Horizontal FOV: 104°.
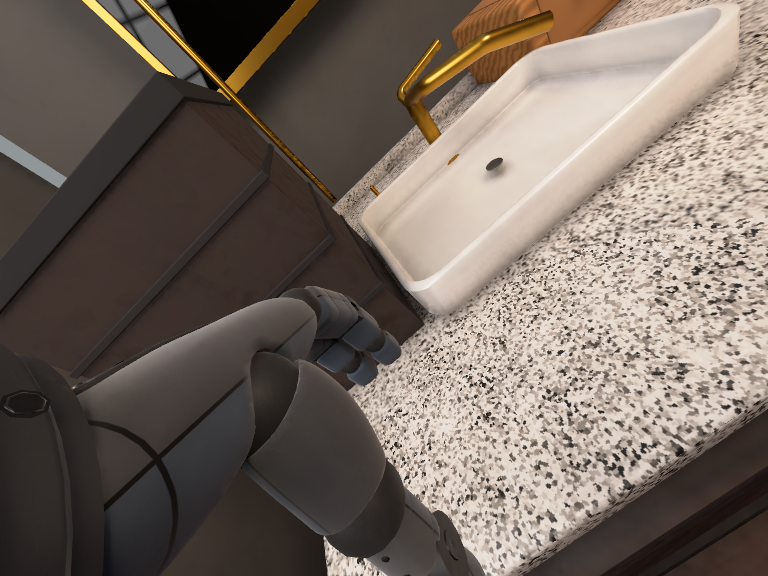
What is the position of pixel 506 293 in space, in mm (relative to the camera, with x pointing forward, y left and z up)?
(508, -206, -9)

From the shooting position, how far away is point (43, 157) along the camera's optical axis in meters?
1.22

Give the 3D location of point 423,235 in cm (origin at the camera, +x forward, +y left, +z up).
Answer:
(74.9, -9.8, 13.0)

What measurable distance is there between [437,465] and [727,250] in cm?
43.7

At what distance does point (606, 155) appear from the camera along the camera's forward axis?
481 millimetres

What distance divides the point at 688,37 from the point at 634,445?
0.68 meters

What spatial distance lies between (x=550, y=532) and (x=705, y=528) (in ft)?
2.38

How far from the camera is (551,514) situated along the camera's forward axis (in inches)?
12.28

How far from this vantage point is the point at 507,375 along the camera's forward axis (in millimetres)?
426

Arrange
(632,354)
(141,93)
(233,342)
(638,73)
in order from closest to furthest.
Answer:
(233,342) → (141,93) → (632,354) → (638,73)

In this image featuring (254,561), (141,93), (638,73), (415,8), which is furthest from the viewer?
(415,8)

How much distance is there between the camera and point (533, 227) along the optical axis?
0.51 meters

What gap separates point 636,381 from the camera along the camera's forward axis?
0.33m

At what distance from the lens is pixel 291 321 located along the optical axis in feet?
0.30

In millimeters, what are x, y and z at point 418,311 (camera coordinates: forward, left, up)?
(621, -71, -48)

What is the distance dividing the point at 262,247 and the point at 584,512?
1.571 feet

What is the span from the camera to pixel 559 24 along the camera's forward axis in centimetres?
80.8

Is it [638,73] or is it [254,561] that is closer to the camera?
[638,73]

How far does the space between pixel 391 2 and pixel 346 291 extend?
1.48 m

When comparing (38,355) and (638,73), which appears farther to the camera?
(638,73)

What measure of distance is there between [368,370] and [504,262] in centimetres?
42.7

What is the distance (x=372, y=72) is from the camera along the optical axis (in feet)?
4.60

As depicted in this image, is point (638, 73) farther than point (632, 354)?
Yes
